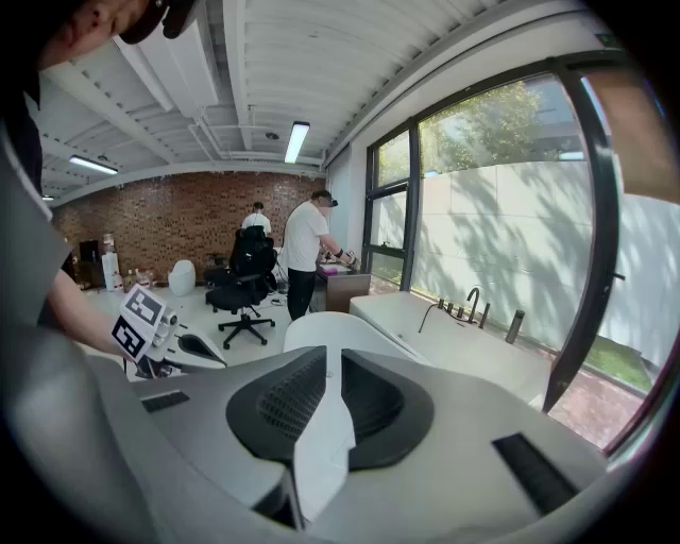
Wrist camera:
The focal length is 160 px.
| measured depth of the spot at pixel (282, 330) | 1.77 m |
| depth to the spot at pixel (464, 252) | 1.16 m |
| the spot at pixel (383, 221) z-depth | 2.09 m |
